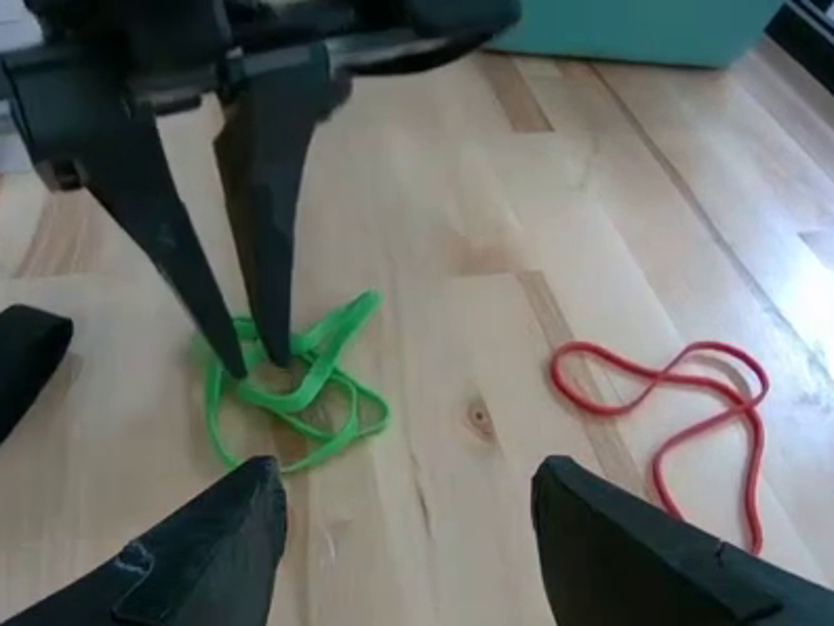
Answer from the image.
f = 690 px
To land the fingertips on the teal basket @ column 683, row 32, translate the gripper seven inches to the right, four inches up and thirteen inches forward.
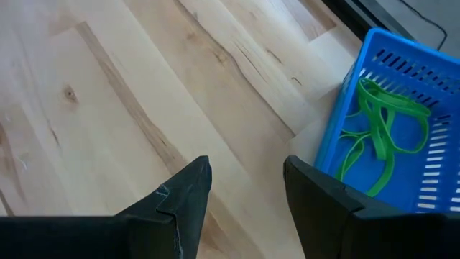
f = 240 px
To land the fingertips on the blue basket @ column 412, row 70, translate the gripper six inches to the right, one inch up and four inches forward.
